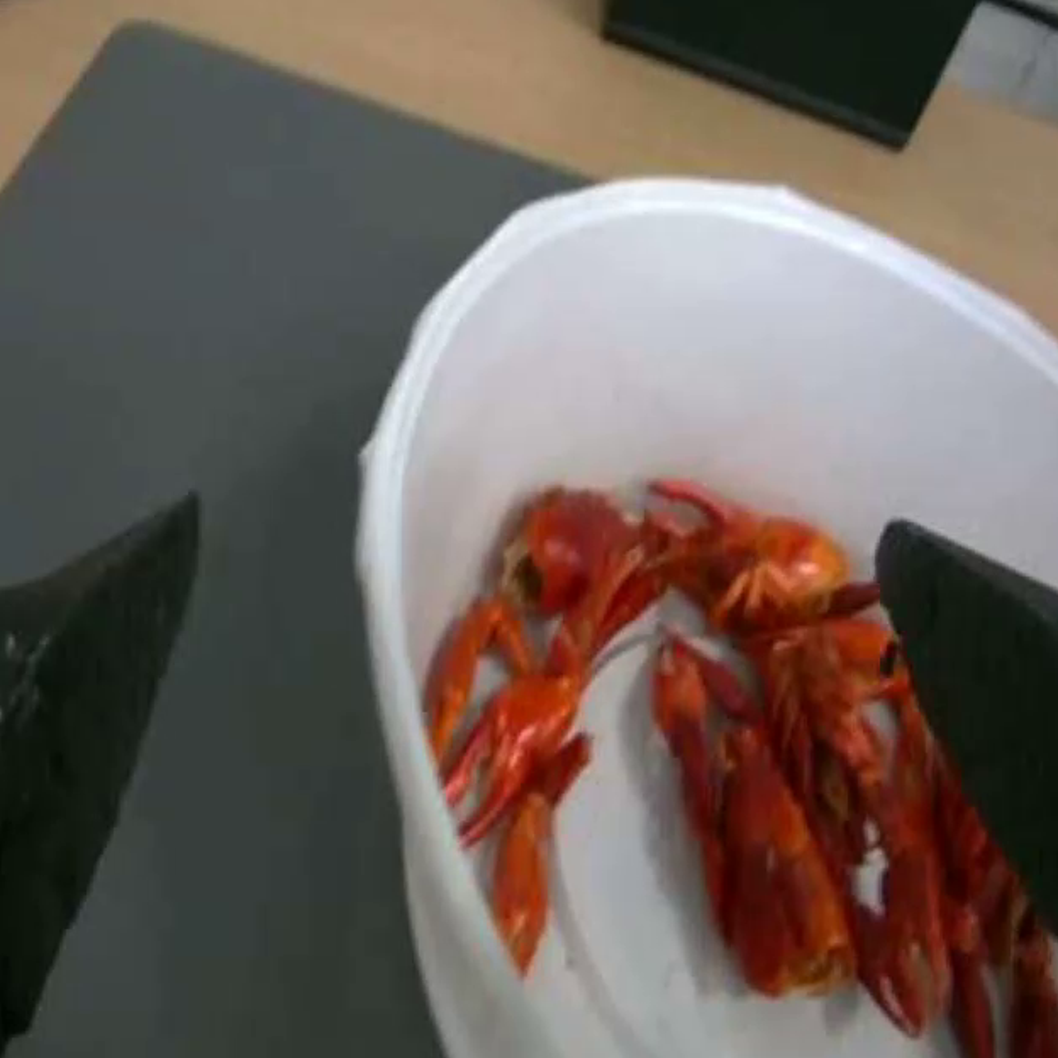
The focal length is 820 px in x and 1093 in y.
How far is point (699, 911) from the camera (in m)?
0.219
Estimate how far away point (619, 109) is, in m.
0.447
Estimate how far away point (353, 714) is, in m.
0.235
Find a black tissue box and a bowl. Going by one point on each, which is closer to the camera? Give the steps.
Black tissue box: pixel (838, 21), depth: about 45.4 cm
Bowl: pixel (736, 338), depth: about 24.4 cm
Depths: 24.4 < 45.4
Answer: bowl
